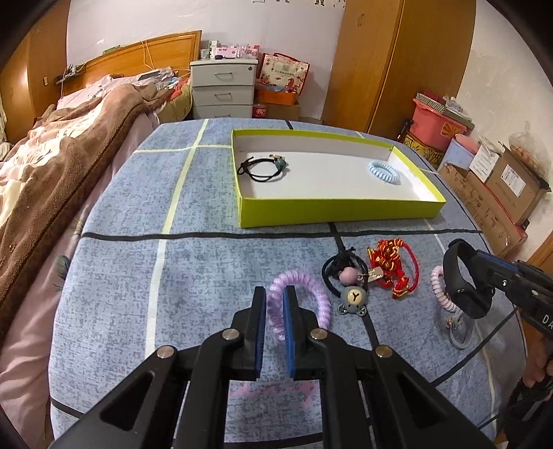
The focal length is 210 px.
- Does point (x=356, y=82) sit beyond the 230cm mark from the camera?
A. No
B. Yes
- A.
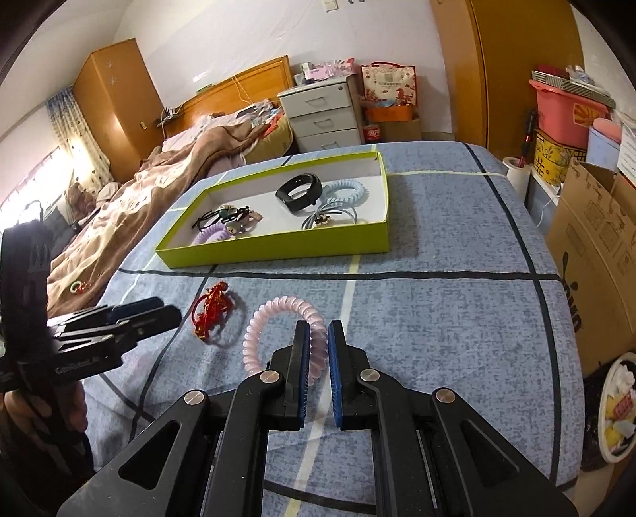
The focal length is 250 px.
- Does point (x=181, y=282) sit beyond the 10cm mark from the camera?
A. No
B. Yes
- B.
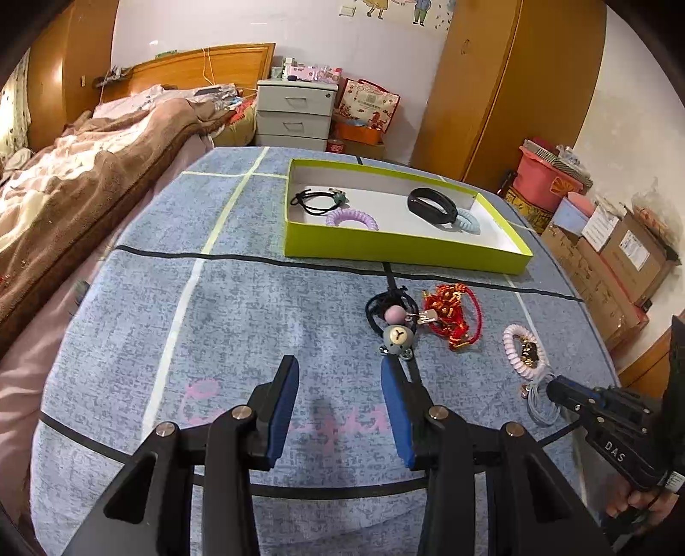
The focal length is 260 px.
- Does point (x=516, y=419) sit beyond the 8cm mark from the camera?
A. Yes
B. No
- A.
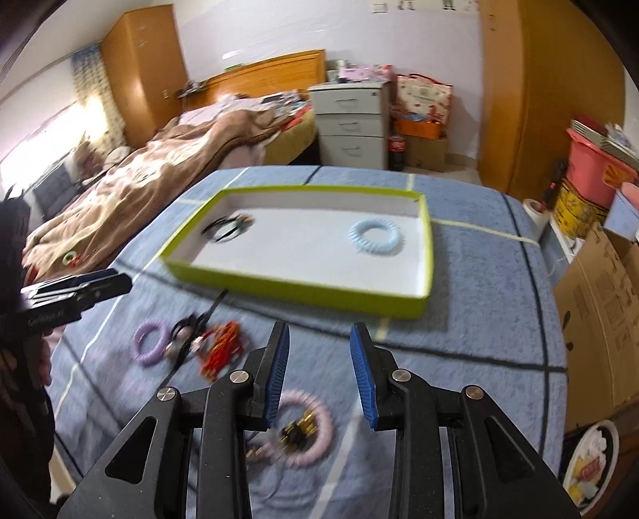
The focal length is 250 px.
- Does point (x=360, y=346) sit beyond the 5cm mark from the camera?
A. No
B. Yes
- B.
